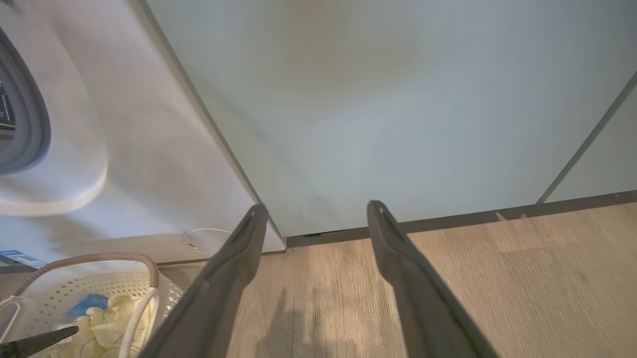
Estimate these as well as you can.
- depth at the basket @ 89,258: 38.8 cm.
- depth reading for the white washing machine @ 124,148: 24.9 cm.
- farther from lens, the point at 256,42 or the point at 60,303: The point at 60,303.
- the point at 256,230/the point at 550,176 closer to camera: The point at 256,230.
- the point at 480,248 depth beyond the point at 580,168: 11.6 cm.
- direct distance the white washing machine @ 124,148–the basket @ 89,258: 28.0 cm.
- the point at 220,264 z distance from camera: 7.4 cm.
